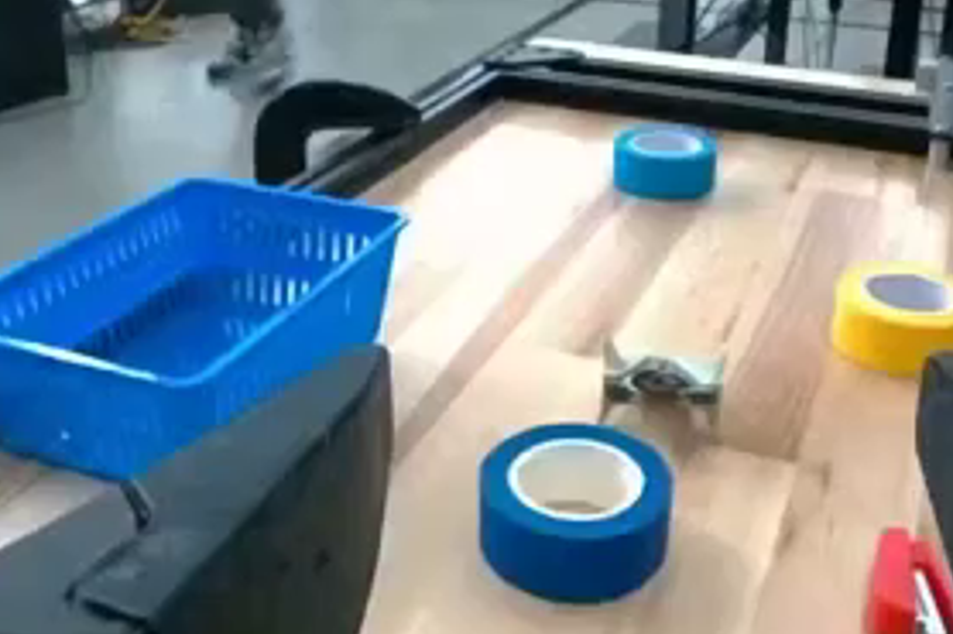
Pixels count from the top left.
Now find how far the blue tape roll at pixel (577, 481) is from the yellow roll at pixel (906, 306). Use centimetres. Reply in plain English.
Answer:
A string stretched from the yellow roll at pixel (906, 306) to the blue tape roll at pixel (577, 481) would measure 20.3 cm.
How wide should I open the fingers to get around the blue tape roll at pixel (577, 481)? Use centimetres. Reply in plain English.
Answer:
From the image, the width of the blue tape roll at pixel (577, 481) is estimated at 5.8 cm.
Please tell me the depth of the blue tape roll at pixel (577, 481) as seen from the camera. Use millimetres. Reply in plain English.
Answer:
The distance between the lens and the blue tape roll at pixel (577, 481) is 364 mm.
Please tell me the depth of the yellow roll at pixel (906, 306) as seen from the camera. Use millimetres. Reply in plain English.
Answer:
Seen from the camera, the yellow roll at pixel (906, 306) lies at a depth of 495 mm.
